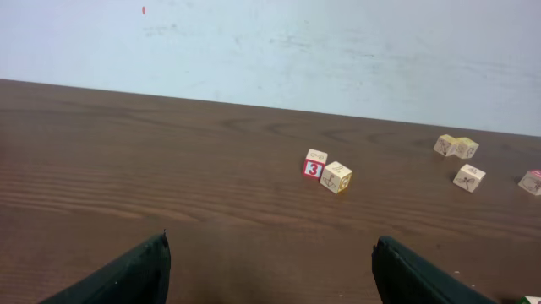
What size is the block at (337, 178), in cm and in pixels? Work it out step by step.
Physical size ≈ 4.1 cm
Opposite edges: (324, 170), (348, 184)
Size in the image = √((348 − 324)² + (184 − 170)²) = 28 px
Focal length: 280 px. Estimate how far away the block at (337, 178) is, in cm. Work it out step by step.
Distance = focal length × physical size / size in the image = 280 × 4.1 / 28 = 41.0 cm
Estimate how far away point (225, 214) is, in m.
0.33
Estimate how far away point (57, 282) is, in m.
0.23
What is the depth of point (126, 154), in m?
0.40
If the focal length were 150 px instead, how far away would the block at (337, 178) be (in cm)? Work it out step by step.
Distance = focal length × physical size / size in the image = 150 × 4.1 / 28 = 22.0 cm
